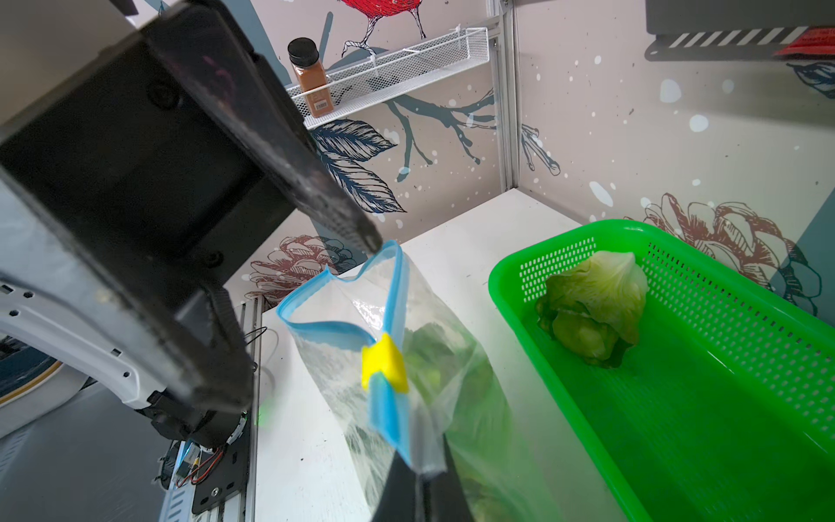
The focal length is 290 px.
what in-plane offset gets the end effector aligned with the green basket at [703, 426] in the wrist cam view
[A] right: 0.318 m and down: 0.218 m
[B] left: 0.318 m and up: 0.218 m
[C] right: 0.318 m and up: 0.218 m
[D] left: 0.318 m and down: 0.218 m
A

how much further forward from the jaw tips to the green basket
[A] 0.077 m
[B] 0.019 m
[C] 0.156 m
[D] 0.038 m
C

